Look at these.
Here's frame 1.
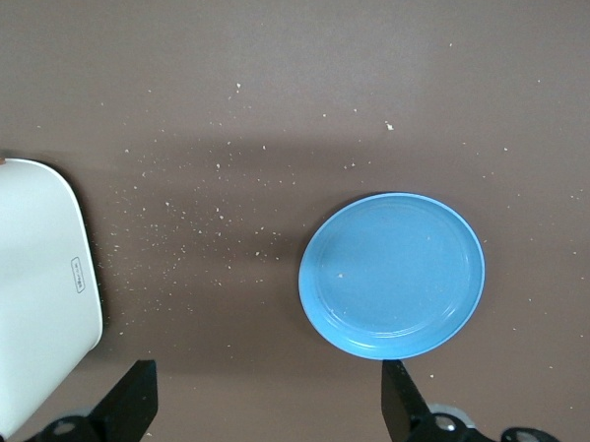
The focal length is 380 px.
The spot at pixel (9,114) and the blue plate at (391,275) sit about 17.0 inches from each other.
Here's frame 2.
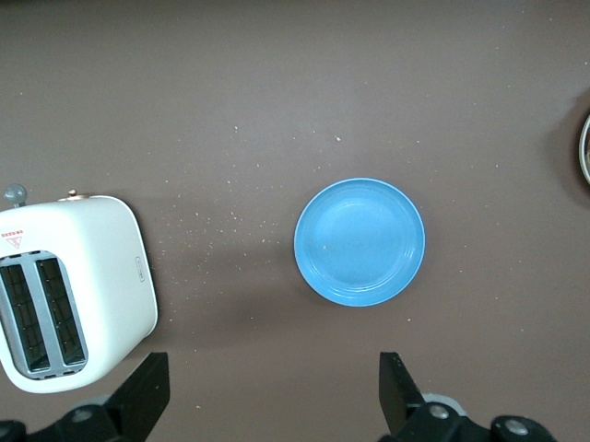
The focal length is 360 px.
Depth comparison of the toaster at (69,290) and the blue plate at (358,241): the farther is the blue plate.
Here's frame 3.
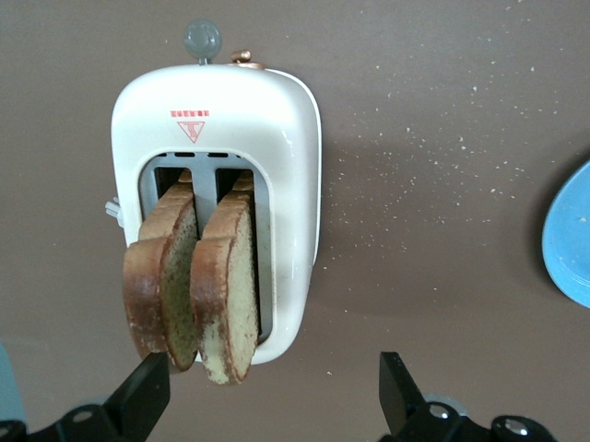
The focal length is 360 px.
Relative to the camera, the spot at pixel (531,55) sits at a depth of 12.7 inches.
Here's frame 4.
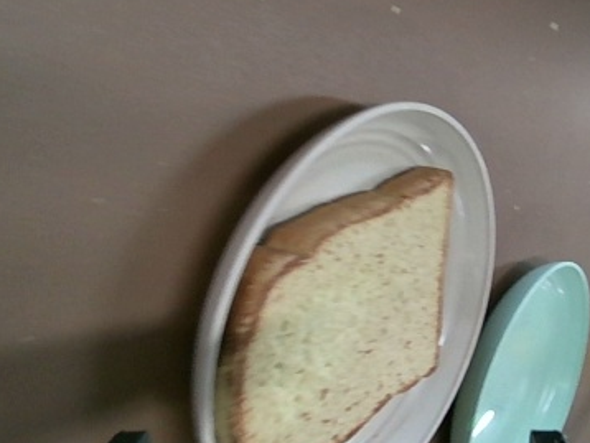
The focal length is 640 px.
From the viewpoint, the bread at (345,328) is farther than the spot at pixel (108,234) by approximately 2.4 inches.
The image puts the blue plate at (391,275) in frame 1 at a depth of 16.7 inches.
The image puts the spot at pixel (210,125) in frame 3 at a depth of 8.4 inches.
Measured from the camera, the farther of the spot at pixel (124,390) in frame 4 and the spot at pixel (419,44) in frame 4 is the spot at pixel (419,44) in frame 4.
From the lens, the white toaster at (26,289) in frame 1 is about 12.4 inches away.
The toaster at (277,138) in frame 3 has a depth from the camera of 8.4 inches.
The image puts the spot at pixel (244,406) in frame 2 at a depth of 23.4 inches.
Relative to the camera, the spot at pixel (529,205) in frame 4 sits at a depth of 17.5 inches.
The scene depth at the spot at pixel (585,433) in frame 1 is 19.6 inches.
